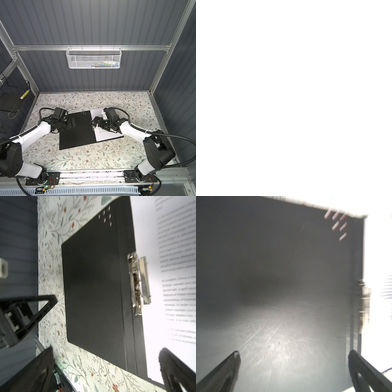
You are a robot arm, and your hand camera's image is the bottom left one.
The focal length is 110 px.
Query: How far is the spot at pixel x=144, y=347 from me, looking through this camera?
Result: 17.6 centimeters, roughly.
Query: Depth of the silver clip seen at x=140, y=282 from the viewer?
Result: 17.6 centimeters or so.
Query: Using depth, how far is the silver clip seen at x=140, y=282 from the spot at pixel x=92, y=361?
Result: 22.3 centimeters or so.
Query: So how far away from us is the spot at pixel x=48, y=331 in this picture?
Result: About 50.6 centimeters.
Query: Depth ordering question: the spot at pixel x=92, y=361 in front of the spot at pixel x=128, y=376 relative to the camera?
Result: No.
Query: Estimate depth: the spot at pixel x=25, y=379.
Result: Close to 6.6 centimeters.
